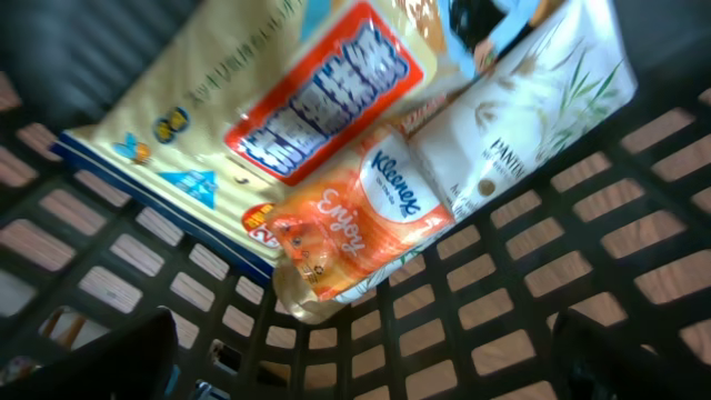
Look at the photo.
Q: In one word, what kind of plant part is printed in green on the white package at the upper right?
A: Leaves
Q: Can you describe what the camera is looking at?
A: The camera looks into a black plastic basket with a grid of openings. Inside are a cream-coloured snack-style bag with Japanese writing, an orange Kleenex pack and a white Pantene package. A light brownish surface shows through the holes.
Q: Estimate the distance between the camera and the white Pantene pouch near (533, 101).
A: approximately 164 mm
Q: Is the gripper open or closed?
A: It looks open, with the dark fingers far apart at the lower left and lower right edges.
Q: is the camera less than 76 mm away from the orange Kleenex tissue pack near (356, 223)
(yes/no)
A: no
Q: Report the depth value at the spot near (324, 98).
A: approximately 156 mm
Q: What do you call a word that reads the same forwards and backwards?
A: It is called a palindrome.
